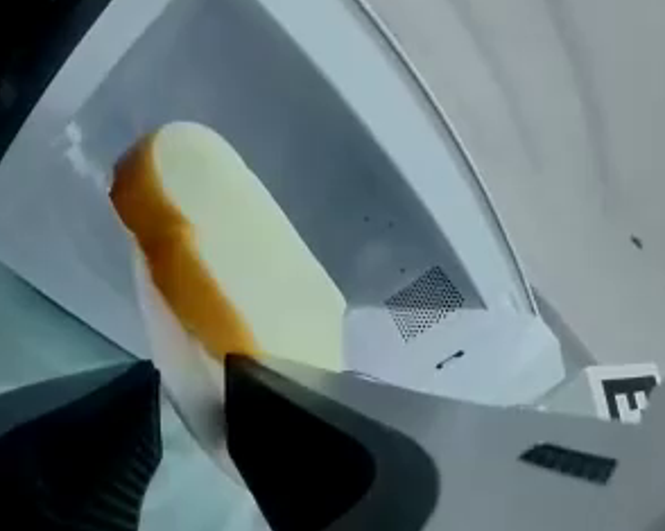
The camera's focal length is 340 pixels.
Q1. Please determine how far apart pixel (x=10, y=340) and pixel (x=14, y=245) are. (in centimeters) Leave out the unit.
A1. 5.1

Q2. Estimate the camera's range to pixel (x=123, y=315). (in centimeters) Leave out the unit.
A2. 16.7

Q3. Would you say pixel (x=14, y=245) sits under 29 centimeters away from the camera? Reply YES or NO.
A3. YES

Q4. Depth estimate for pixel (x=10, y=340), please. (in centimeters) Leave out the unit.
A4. 12.2

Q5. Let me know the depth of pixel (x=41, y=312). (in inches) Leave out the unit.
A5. 5.7

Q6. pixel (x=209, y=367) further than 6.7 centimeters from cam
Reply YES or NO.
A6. YES

